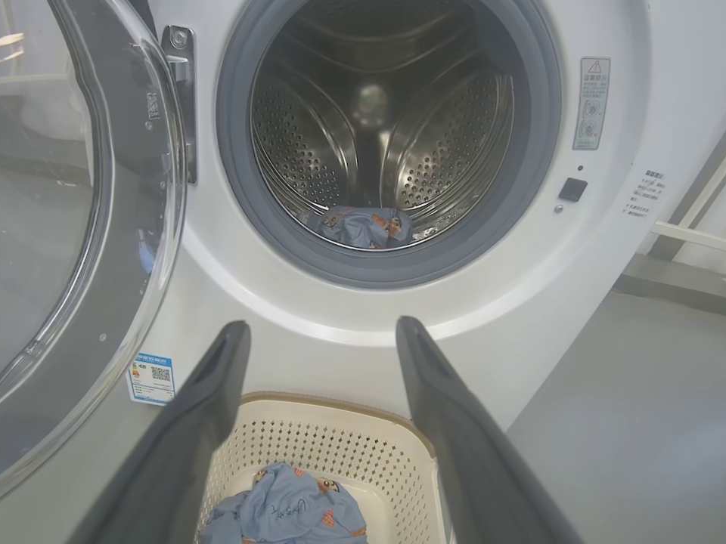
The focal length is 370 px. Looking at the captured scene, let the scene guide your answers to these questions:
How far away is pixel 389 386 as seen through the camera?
51.9cm

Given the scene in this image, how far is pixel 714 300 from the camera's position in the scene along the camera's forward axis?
1348 mm

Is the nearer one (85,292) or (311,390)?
(85,292)

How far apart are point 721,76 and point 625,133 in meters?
0.083

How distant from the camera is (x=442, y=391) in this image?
7.9cm

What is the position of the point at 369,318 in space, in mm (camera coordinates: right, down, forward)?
(9, 59, 475)

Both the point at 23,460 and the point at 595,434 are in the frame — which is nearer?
the point at 23,460

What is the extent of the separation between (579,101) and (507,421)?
44.0 cm

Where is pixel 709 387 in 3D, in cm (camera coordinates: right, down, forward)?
(86.8, 28.9, 95.4)

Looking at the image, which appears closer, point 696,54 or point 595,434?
point 696,54

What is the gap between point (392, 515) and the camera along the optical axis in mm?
515

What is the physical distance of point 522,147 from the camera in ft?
1.220

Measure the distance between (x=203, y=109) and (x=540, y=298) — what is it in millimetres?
413

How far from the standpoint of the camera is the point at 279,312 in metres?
0.459

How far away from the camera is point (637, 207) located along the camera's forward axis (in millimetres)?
383

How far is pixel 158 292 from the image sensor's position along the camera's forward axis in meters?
0.236

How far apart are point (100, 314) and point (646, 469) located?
89.4 cm

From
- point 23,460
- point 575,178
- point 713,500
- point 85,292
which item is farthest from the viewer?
point 713,500

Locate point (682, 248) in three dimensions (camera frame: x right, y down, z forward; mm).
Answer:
(1283, -96, 1532)

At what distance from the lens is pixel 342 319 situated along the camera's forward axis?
47.5cm

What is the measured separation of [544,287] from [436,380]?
1.306 feet

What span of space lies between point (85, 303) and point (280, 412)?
0.318 metres

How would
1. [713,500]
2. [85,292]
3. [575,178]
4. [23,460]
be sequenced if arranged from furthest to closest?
[713,500]
[575,178]
[85,292]
[23,460]
